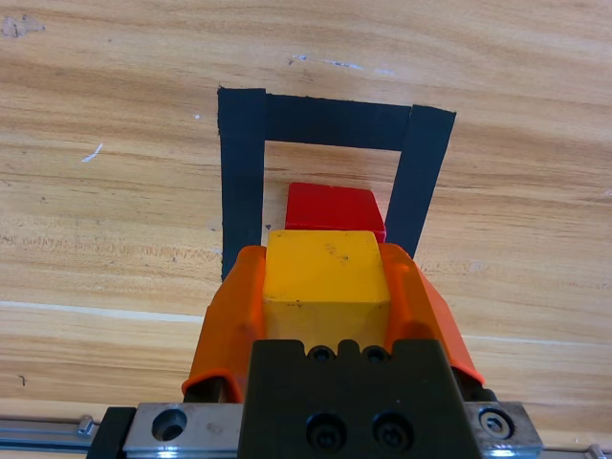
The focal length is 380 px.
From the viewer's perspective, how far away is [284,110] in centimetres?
16.2

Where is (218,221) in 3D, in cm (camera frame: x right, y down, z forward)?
(-4.4, -0.8, 19.0)

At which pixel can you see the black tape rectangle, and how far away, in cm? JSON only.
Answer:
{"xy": [334, 122], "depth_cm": 16.4}

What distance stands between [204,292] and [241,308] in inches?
4.49

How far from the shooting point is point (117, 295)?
215 mm

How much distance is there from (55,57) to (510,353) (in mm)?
290

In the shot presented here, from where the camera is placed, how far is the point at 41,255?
0.201 meters

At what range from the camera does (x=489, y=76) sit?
0.154m

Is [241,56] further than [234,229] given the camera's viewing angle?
No

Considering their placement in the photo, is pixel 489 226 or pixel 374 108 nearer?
pixel 374 108

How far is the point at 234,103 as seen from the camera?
0.160 meters

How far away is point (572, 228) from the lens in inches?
7.54

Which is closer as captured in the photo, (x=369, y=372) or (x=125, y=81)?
(x=369, y=372)

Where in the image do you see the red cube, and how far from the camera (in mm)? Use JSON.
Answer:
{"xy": [332, 207], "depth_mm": 160}

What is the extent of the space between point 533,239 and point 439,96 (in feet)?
0.311

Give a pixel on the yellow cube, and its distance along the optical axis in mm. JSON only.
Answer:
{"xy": [326, 279], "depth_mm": 126}

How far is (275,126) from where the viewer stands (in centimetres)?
16.5

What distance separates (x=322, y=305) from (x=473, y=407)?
5.3 centimetres

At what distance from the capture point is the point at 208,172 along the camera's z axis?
6.95 inches

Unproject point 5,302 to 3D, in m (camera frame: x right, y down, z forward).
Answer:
(-0.177, 0.038, 0.218)
